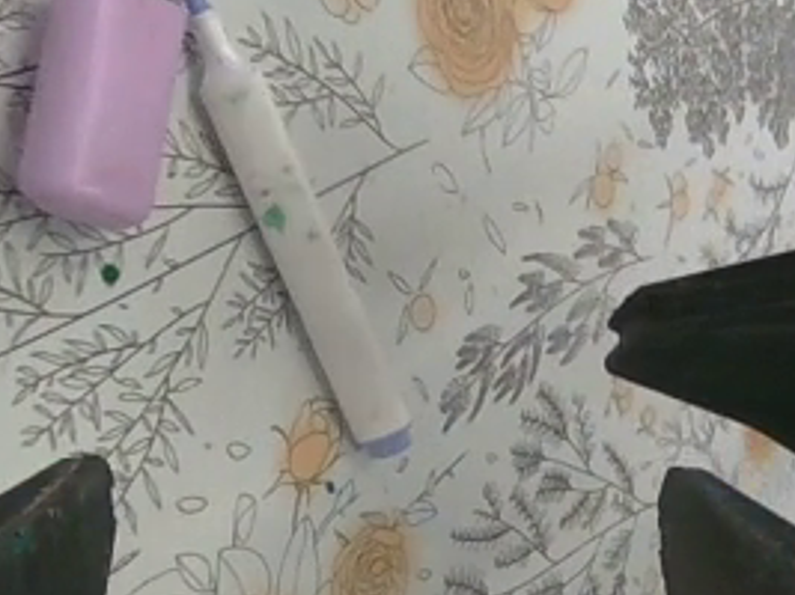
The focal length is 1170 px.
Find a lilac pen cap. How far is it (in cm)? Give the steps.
Position in the image: (114, 34)
Edge pixels: (36, 86), (167, 112)
Size in the image = √((167 - 36)² + (112 - 86)²) = 134 px
Real size ≈ 2.2 cm
Distance from the camera = focal length · real size / size in the image = 1170 · 2.2 / 134 = 19.2 cm
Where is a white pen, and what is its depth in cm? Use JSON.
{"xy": [233, 93], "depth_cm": 22.9}
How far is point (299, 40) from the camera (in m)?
0.25
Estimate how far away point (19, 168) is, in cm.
19.5
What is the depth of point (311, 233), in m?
0.24
